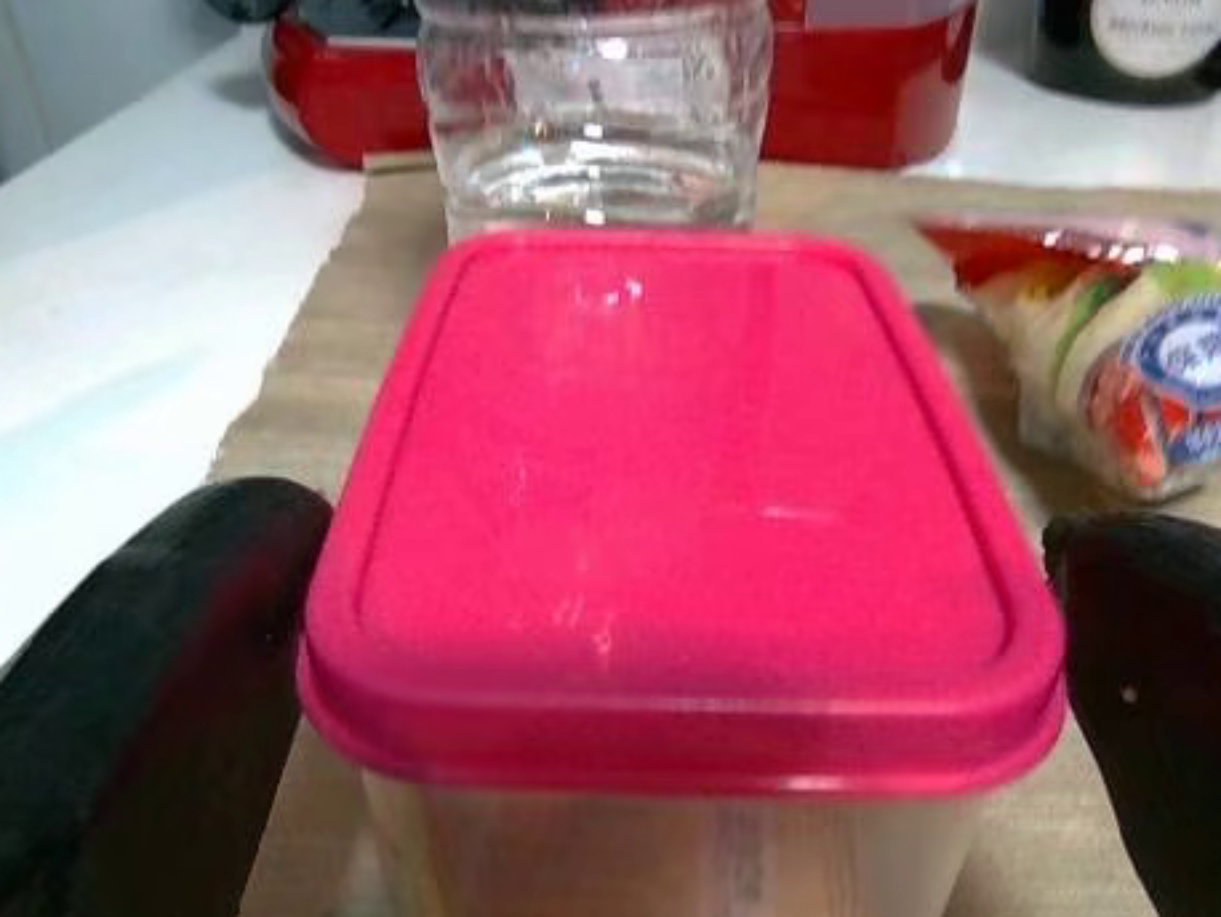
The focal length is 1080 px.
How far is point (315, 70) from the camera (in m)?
0.360
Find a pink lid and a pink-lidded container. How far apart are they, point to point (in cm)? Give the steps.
Pink lid: at (675, 534), depth ≈ 9.6 cm
Pink-lidded container: at (681, 654), depth ≈ 8.3 cm
Offset in the image plane ≈ 0.8 cm
Depth offset = 9.6 - 8.3 = 1.3 cm
Straight-line distance = √(offset in the image plane² + depth offset²) = √(0.8² + 1.3²) = 1.5 cm
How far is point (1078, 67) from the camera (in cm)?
45.3
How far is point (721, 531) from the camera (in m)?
0.097
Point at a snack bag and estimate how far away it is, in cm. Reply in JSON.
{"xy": [1155, 337], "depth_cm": 18.9}
